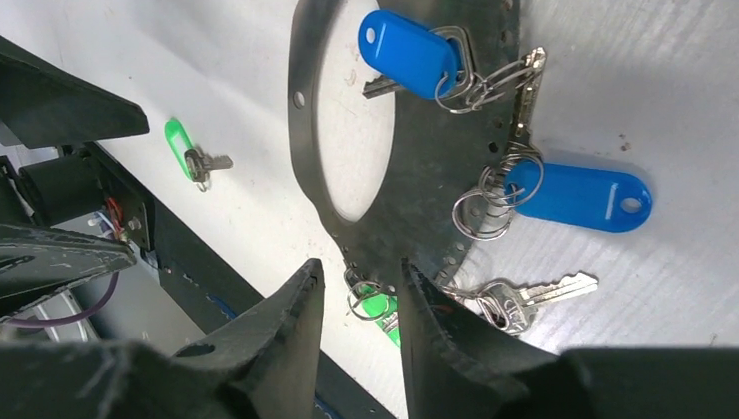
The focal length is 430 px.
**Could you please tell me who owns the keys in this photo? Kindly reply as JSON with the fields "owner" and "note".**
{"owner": null, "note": "I'm sorry, but the photo can't show who owns the keys."}

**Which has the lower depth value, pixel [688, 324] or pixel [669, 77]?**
pixel [669, 77]

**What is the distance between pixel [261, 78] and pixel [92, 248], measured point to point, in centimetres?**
~12.4 cm

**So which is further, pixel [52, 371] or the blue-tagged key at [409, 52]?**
the blue-tagged key at [409, 52]

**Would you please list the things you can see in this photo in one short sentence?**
I can see keys on metal rings, blue and green tags, a flat dark plate with a large opening, a pale surface, and dark gripper parts.

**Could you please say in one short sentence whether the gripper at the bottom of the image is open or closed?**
The gripper is open, with a gap between its two dark fingers.

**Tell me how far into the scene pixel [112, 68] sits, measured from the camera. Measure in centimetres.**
~34.7 cm

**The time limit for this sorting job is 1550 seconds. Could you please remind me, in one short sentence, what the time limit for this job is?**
The time limit for this job is 1550 seconds.

